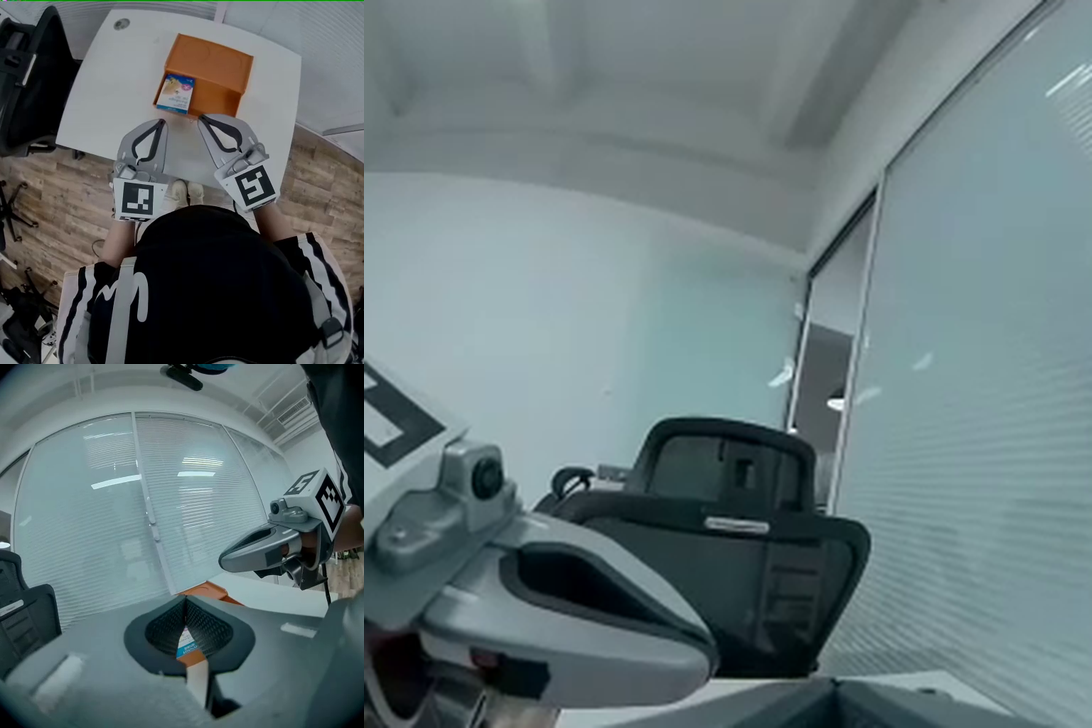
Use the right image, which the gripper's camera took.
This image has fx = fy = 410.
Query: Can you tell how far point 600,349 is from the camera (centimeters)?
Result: It's roughly 216.2 centimeters from the lens.
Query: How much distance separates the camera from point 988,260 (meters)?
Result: Around 0.836 meters.
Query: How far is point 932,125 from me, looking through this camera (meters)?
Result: That's 1.346 meters.
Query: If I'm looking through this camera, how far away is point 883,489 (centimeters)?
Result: 97.5 centimeters or so.
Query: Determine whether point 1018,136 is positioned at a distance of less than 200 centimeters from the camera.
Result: Yes
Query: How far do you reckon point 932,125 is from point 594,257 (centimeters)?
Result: approx 173.0 centimeters
